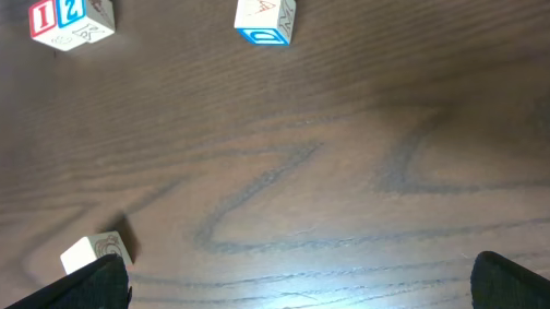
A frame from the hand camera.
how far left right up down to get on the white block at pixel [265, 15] Left 0.019 m / up 0.056 m.
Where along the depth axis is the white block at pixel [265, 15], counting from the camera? 0.223 m.
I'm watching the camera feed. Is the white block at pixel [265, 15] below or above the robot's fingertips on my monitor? Above.
